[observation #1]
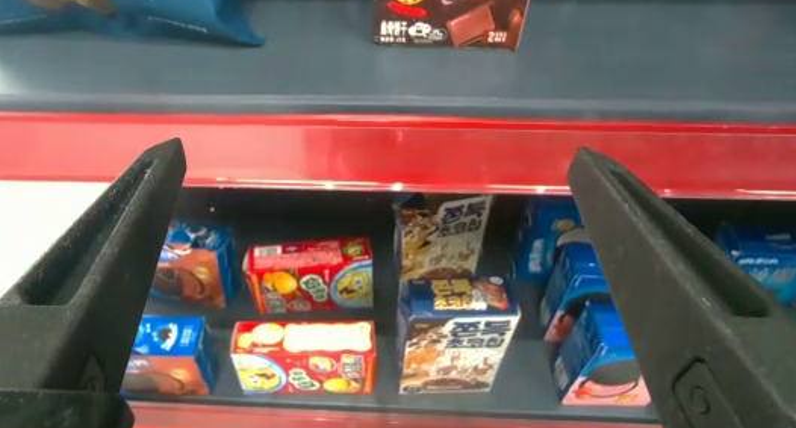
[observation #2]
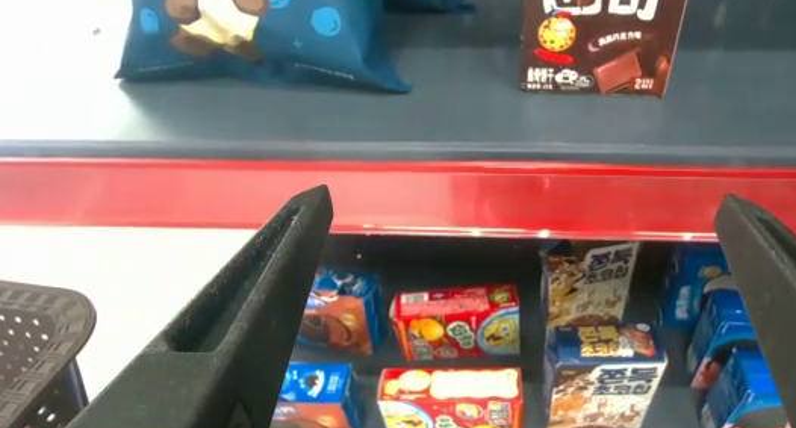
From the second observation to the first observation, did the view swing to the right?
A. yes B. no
A. yes
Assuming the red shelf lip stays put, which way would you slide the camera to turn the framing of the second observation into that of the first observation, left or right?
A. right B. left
A. right
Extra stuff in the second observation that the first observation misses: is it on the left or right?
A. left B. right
A. left
